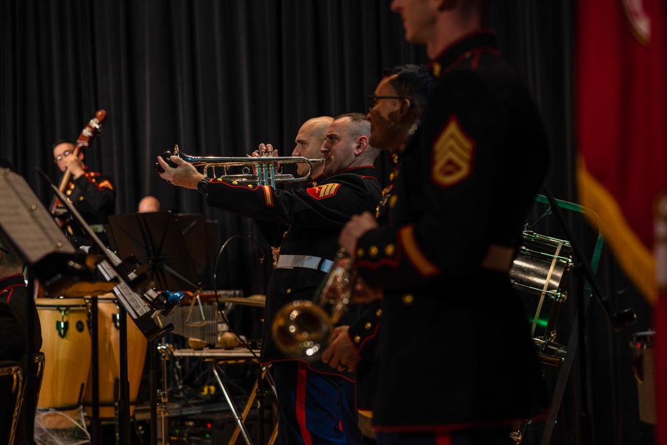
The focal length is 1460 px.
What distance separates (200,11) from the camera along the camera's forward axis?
42.5 feet

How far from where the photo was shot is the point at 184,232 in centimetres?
998

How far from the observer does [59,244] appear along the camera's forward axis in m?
4.23

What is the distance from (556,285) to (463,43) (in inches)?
146

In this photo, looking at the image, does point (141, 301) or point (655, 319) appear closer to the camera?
point (655, 319)

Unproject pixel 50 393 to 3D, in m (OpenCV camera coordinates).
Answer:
(-1.95, 1.17, 10.06)

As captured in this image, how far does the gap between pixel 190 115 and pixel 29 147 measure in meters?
2.62

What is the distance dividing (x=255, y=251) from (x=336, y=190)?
6.06 meters

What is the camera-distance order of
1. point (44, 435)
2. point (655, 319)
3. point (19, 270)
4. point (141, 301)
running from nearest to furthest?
point (655, 319)
point (141, 301)
point (19, 270)
point (44, 435)

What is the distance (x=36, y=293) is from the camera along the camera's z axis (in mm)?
12547

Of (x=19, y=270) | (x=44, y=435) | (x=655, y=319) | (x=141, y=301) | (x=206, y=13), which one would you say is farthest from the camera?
(x=206, y=13)

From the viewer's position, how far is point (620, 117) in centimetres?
280

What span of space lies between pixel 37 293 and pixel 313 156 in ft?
19.8

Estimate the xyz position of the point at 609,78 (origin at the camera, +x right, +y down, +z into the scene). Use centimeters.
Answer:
(54, -28, 284)

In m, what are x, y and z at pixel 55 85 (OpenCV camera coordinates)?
(-2.77, -1.36, 14.59)

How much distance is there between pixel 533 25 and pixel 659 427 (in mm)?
6990

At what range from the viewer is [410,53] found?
34.4ft

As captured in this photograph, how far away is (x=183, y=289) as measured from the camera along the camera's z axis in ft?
29.2

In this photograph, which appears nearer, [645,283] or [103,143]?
[645,283]

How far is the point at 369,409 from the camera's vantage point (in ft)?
13.1

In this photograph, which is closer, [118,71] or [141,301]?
[141,301]

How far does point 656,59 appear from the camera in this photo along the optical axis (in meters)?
2.58

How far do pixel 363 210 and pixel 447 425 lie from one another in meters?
3.30
